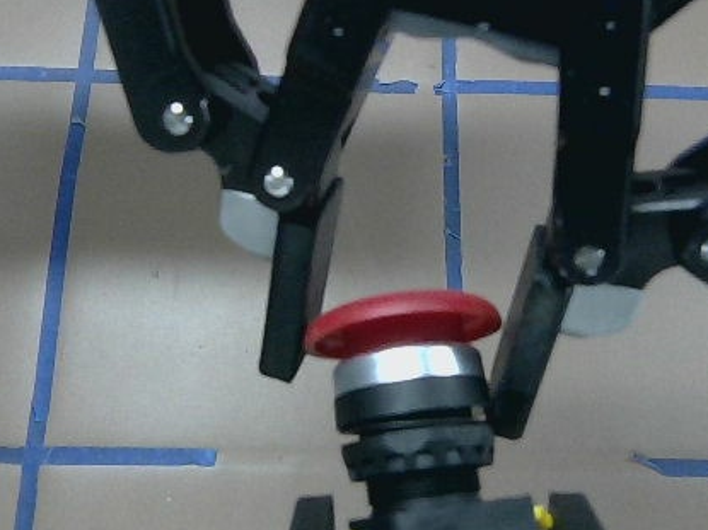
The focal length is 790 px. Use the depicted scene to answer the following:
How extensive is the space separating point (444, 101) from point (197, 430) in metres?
0.259

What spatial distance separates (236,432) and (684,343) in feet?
0.890

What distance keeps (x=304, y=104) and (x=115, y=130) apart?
412 mm

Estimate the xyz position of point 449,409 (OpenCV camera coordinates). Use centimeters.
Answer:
(1.7, 2.6, 14.5)

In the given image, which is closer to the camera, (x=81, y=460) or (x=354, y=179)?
(x=81, y=460)

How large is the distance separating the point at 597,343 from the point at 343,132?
1.226ft

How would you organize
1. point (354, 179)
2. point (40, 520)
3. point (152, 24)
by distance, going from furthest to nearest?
point (354, 179) → point (40, 520) → point (152, 24)

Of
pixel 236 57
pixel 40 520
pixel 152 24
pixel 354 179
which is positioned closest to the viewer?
pixel 152 24

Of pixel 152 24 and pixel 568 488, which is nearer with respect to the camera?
pixel 152 24

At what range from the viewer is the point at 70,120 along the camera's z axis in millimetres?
512

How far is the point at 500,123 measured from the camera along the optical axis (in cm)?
51.5

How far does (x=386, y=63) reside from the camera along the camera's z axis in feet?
1.731

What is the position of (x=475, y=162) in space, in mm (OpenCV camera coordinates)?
(78, -66, 507)

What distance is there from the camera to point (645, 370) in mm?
468

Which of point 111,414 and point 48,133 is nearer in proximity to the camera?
point 111,414

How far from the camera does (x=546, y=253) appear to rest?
5.34 inches

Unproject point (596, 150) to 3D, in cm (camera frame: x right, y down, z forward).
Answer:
(3.7, -1.8, 12.1)

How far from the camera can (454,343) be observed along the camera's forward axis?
15.2cm

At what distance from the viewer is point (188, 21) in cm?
13.5

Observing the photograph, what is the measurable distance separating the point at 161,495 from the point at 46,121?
24.5cm

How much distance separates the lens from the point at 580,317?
14.1 cm

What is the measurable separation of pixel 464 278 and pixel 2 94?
0.318m

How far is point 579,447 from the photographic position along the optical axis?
45.4cm
